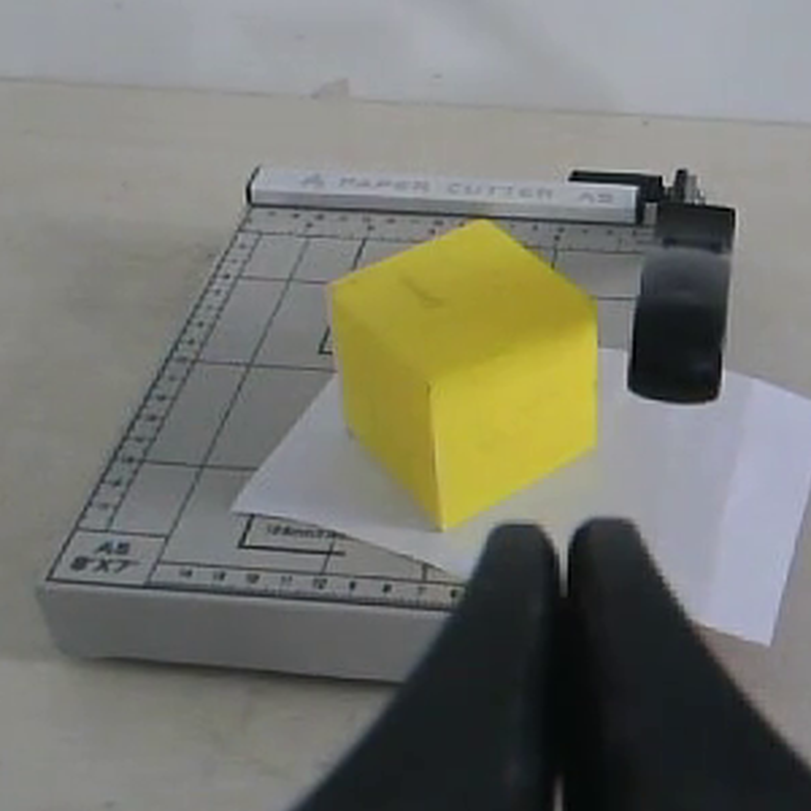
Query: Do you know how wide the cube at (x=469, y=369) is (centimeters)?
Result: 9.4 cm
